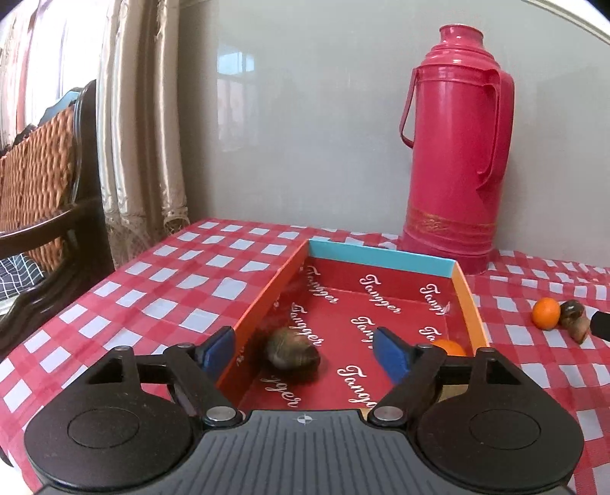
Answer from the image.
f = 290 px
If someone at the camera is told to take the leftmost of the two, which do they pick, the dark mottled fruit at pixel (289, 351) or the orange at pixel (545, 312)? the dark mottled fruit
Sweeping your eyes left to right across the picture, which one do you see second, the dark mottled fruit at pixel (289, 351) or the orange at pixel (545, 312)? the orange
